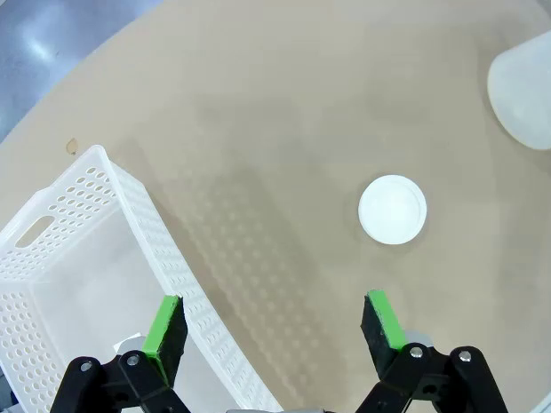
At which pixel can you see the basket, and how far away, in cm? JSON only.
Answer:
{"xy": [83, 223], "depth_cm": 25.3}

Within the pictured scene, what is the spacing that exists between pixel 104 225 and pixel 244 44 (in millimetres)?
214

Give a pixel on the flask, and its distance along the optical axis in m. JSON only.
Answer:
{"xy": [530, 91], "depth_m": 0.195}

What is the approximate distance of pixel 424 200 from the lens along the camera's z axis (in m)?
0.24

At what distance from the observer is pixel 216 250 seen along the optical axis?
10.05 inches

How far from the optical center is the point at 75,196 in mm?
218

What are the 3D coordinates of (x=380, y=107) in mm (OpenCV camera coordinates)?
(91, -86, 259)

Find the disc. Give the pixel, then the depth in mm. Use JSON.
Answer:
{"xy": [392, 208], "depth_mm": 239}

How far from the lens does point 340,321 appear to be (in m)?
0.24

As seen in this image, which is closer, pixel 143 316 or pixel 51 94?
pixel 143 316

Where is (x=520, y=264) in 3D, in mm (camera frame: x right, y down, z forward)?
(219, 51, 226)

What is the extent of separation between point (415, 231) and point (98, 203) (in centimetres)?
26.1

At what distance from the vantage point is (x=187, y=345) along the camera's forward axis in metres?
0.24

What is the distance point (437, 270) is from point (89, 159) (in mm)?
277

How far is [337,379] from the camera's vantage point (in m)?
0.23

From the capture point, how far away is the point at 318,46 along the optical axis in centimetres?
27.4

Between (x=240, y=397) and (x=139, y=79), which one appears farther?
(x=139, y=79)

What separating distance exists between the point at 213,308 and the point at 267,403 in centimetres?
8.8

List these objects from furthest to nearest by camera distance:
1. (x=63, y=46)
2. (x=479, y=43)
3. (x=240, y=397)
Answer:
(x=63, y=46) > (x=479, y=43) > (x=240, y=397)

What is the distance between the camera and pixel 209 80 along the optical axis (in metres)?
0.28
